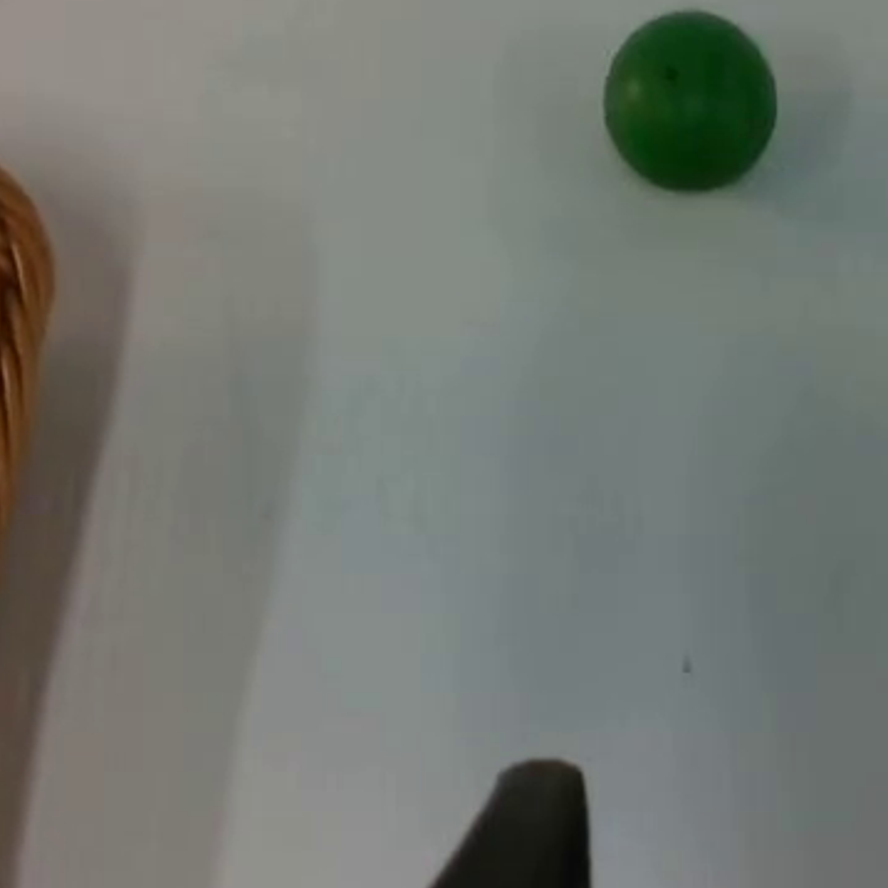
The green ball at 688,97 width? ~4.3cm
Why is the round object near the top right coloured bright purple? It is green, not purple.
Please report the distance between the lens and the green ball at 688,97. ~36.9cm
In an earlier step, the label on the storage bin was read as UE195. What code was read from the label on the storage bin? UE195
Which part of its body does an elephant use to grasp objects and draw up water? An elephant uses its trunk to grasp objects and draw up water.
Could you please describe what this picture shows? The picture shows a pale, smooth surface with a round green object near the top right, part of a brown, woven-looking object at the left edge, and a dark tip at the bottom.
